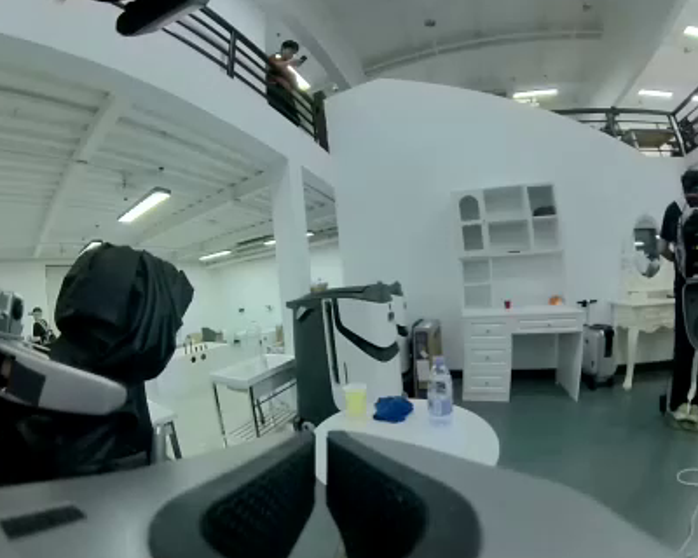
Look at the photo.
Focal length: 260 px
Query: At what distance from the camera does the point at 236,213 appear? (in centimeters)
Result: 364.8 centimeters
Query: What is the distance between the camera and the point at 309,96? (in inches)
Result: 115.1 inches
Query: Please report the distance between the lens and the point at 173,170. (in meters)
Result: 2.261 meters
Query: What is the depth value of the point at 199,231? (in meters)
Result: 3.918 meters
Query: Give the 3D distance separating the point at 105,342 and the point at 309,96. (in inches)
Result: 142.6 inches
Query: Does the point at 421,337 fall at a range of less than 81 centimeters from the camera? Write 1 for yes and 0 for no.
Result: 0
